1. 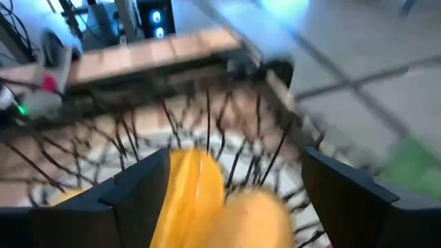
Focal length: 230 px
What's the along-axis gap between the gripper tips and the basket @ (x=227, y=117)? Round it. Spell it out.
Eight inches
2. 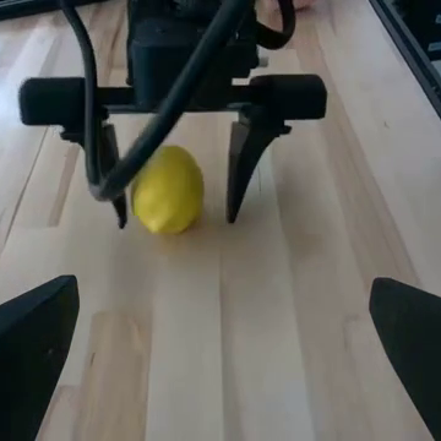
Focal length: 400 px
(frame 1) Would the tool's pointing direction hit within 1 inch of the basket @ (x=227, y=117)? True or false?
False
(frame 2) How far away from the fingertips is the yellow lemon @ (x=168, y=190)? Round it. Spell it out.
Seven inches
